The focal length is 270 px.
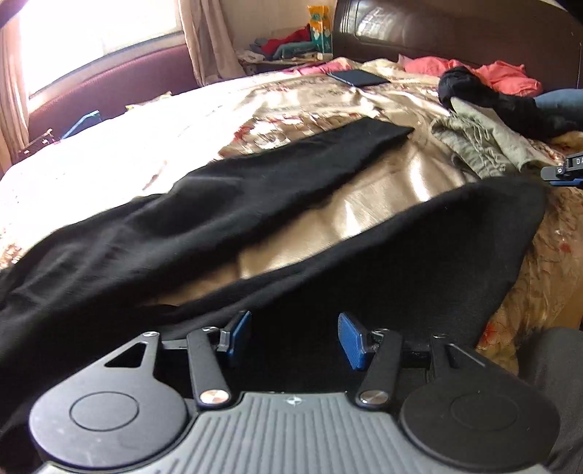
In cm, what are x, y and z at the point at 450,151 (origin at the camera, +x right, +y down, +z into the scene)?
(26.7, -17.2, 38.4)

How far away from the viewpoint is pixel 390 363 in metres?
0.075

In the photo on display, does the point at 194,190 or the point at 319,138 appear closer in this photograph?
the point at 194,190

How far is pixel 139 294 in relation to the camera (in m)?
0.202

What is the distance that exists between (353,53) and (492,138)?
4.043 feet

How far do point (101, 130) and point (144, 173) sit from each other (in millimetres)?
632

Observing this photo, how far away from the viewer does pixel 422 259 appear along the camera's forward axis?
0.635ft

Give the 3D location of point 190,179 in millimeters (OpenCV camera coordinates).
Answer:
(-123, -87, 301)

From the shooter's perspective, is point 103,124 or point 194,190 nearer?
point 194,190

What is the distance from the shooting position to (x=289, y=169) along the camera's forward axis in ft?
1.108

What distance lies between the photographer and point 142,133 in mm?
580

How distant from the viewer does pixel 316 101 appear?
1.943 feet

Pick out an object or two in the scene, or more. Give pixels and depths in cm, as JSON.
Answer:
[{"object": "bed", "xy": [383, 204], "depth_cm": 29.0}, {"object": "phone", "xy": [359, 77], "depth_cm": 82.8}, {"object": "black pants", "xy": [226, 219], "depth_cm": 26.1}]

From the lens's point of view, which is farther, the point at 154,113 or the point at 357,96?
the point at 154,113

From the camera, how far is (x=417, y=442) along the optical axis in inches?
1.65

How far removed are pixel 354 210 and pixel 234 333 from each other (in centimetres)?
21.9

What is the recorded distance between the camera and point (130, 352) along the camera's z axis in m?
0.079

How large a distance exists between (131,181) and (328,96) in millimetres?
517
